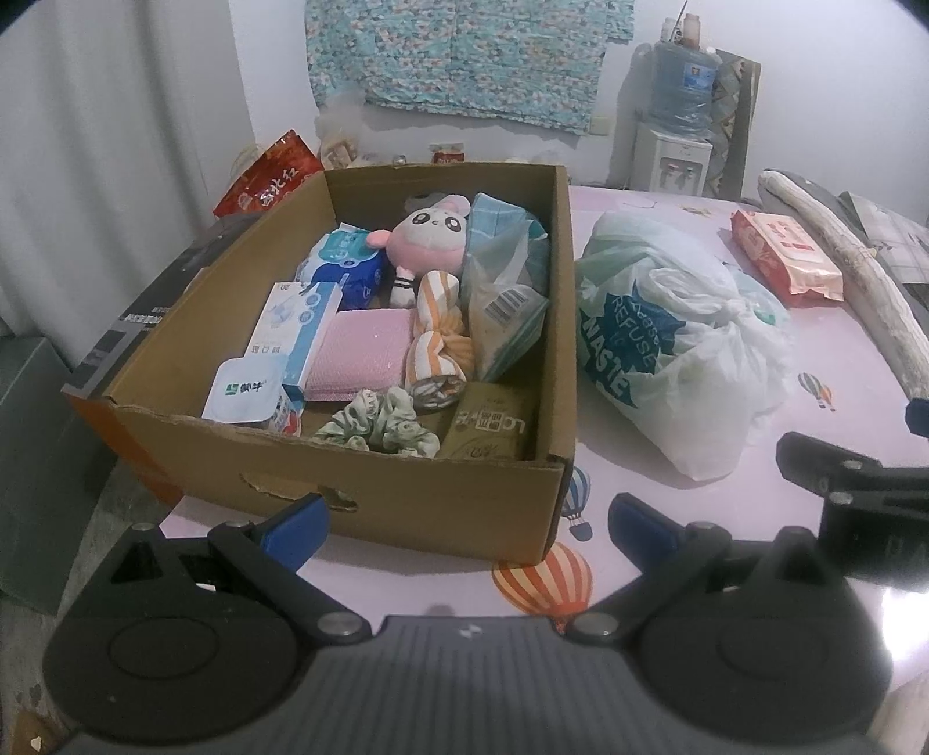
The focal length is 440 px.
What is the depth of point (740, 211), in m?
0.52
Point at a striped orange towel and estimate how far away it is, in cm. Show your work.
Pixel: (440, 358)
Opposite edges: (414, 338), (471, 342)
Size in pixels = √((471 - 414)² + (342 - 338)²) = 57 px
Actual size ≈ 4.5 cm
Distance from the camera = focal length × actual size / size in pixels = 440 × 4.5 / 57 = 34.7 cm
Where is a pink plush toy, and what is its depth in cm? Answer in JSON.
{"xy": [427, 242], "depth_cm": 41.6}
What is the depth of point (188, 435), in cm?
20.3
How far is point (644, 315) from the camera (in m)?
0.28
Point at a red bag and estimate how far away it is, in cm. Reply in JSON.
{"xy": [288, 161], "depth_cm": 126.3}
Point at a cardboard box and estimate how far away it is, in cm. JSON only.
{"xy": [482, 509], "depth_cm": 20.3}
